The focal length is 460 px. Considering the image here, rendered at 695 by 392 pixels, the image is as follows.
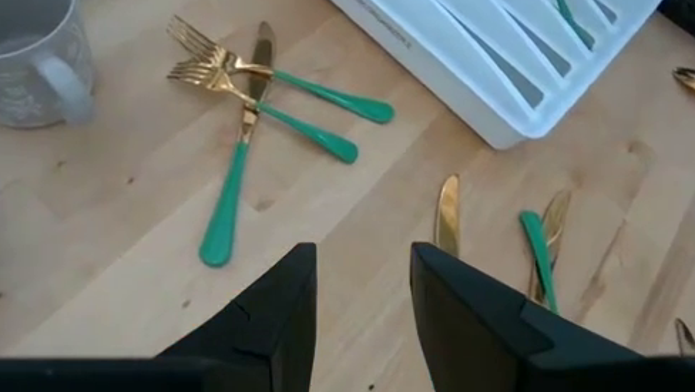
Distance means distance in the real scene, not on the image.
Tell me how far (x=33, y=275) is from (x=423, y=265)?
0.990ft

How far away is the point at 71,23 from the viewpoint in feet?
0.907

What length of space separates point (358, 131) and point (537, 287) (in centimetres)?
19.5

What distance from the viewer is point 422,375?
33.4 centimetres

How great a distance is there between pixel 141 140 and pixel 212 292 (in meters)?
0.132

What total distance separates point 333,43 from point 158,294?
0.269 meters

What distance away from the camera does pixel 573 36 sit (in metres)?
0.489

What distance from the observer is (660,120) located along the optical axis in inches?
19.60

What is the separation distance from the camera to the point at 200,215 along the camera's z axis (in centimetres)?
33.6

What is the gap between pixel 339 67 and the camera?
42.2cm

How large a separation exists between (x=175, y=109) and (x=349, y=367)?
239 mm

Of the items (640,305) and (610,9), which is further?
(610,9)

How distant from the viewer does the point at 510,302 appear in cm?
7.5

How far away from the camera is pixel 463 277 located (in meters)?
0.085

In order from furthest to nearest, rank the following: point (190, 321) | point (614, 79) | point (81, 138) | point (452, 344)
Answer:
1. point (614, 79)
2. point (81, 138)
3. point (190, 321)
4. point (452, 344)

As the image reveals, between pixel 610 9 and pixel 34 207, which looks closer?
pixel 34 207

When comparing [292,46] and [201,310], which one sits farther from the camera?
[292,46]

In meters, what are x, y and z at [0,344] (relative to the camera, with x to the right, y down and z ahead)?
(-0.217, 0.093, 0.274)

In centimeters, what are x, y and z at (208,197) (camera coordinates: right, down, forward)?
(-10.5, 0.1, 34.3)

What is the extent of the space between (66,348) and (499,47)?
0.458 meters

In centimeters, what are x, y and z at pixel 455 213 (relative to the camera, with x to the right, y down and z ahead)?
(8.8, 1.4, 39.1)

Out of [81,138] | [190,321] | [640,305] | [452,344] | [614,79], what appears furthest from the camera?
[614,79]

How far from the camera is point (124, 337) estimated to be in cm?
29.4
